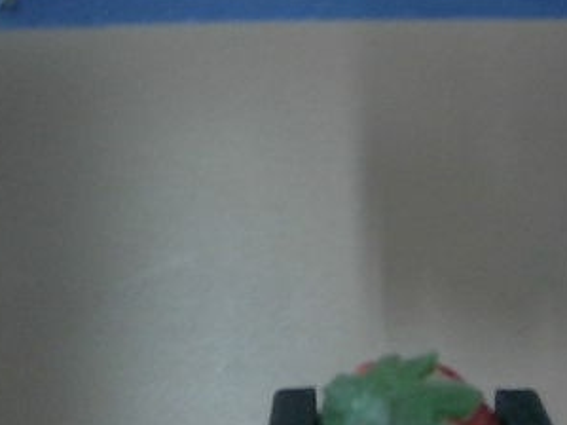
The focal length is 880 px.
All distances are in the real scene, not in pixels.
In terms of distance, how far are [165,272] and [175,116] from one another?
0.035 metres

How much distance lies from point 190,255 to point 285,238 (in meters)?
0.022

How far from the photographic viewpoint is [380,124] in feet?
0.622

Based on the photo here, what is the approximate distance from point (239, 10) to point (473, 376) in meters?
0.095

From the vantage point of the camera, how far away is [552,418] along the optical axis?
0.194 m

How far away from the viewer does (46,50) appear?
0.196 m

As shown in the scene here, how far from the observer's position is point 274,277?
0.647 ft

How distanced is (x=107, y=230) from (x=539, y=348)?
0.324 feet

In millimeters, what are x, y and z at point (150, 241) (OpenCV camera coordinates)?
(-29, 6, 199)

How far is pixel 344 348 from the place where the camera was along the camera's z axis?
0.197 meters

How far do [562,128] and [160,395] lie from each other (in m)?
0.107

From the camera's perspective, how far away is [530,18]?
182 millimetres

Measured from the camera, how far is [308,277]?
0.196m

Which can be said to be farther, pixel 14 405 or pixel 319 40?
pixel 14 405

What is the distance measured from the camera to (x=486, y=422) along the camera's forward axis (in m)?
0.138

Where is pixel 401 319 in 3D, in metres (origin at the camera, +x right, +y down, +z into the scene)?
(0.026, 0.023, 0.195)

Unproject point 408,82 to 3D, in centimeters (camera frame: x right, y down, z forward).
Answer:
(2.7, -2.8, 18.7)

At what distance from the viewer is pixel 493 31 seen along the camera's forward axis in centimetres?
18.4

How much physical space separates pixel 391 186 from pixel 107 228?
64 mm
